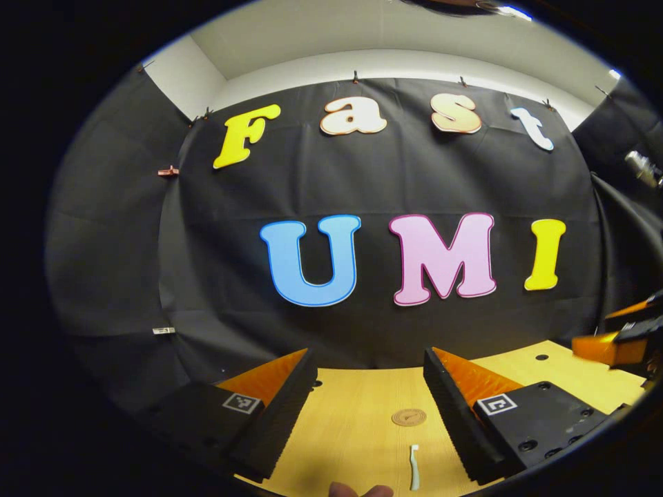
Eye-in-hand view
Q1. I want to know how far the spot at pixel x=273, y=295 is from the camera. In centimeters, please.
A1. 72 centimeters.

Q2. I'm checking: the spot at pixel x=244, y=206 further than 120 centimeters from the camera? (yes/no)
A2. No.

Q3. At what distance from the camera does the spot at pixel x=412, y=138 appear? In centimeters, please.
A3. 64 centimeters.

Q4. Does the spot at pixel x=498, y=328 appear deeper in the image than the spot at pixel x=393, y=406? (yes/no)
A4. Yes.

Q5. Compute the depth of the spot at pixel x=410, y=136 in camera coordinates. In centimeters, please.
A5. 64 centimeters.

